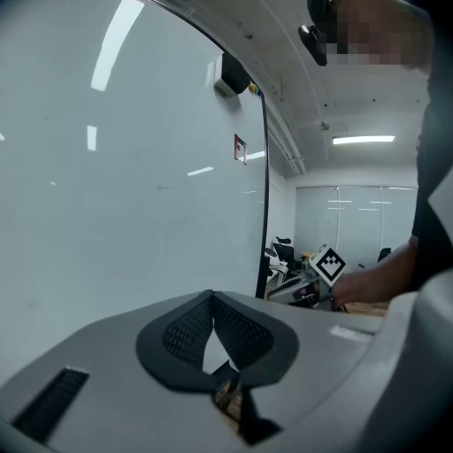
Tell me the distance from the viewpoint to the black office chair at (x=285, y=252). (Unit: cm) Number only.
246.8
